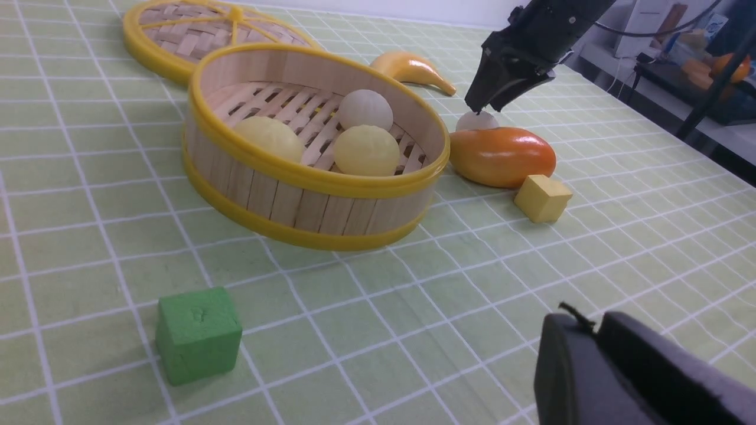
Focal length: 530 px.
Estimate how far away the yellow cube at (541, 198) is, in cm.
51.9
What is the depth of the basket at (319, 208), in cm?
40.4
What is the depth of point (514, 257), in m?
0.473
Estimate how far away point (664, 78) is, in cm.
116.3
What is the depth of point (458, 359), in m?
0.358
